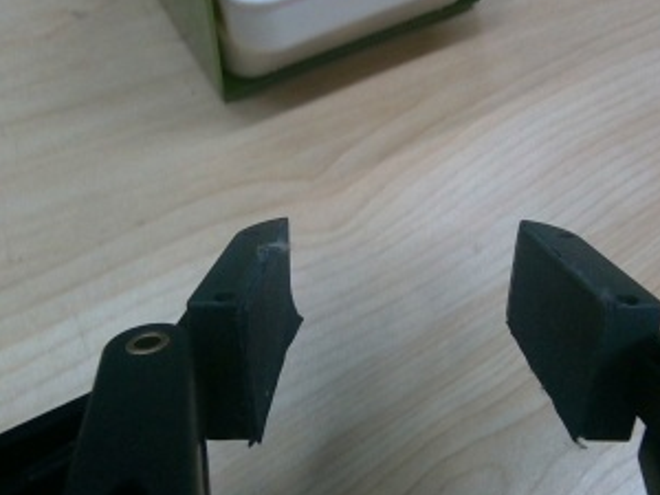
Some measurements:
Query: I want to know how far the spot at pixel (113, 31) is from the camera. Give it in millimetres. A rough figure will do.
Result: Around 240 millimeters.
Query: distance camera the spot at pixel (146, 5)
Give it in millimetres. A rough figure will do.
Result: Around 250 millimeters.
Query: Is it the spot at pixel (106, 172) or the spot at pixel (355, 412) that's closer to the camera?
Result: The spot at pixel (355, 412).
